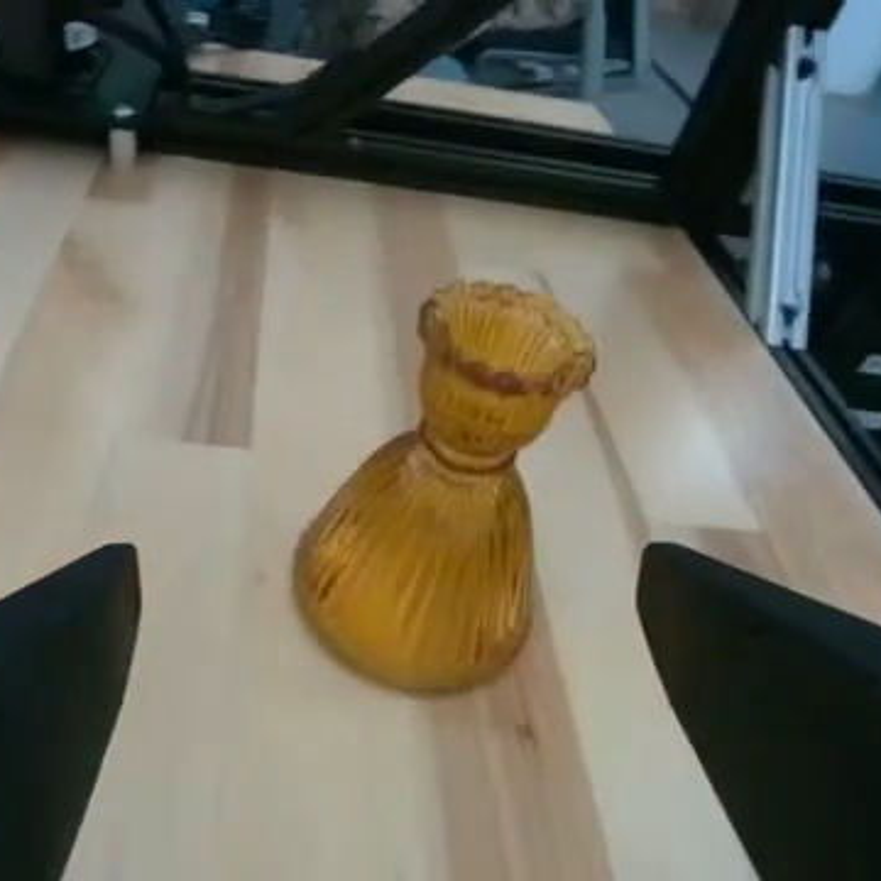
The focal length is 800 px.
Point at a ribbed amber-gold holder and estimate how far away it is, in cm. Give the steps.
Pixel: (412, 549)
Edge pixels: (388, 684), (490, 281)
Span in pixels = sqrt((490 - 388)^2 + (684 - 281)^2) = 416 px
Real span: about 10.6 cm
Distance = focal length * real span / span in pixels = 800 * 10.6 / 416 = 20.4 cm
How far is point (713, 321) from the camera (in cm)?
37.2
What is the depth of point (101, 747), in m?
0.094
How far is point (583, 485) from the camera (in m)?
0.278
